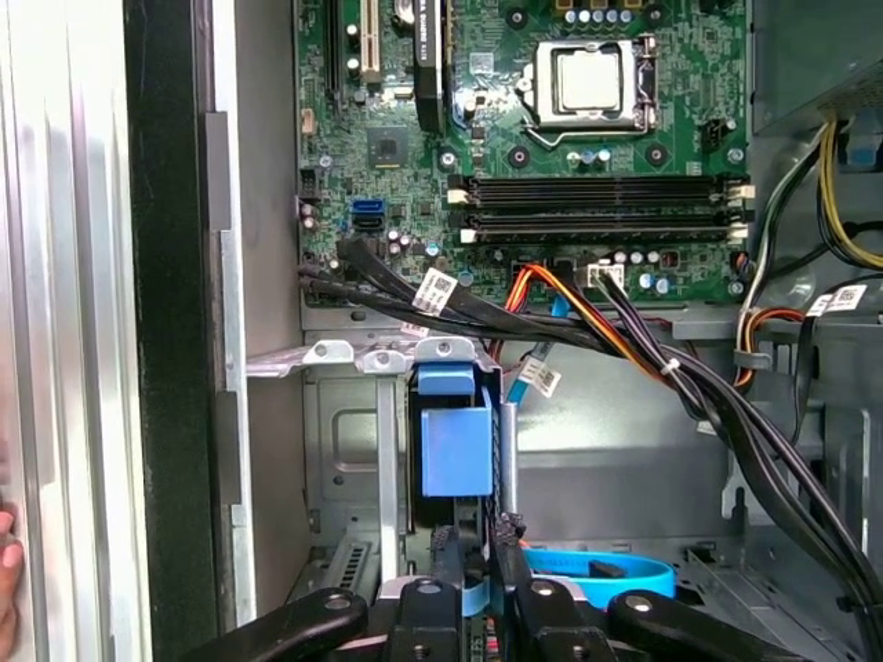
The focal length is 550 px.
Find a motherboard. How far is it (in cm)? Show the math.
Location: (486, 138)
Opposite edges: (298, 151), (745, 151)
Span in pixels = 745 − 298 = 447 px
True span ≈ 24.3 cm
Distance = focal length × true span / span in pixels = 550 × 24.3 / 447 = 29.9 cm
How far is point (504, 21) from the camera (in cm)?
29.4
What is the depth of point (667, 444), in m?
0.322
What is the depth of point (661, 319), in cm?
30.8
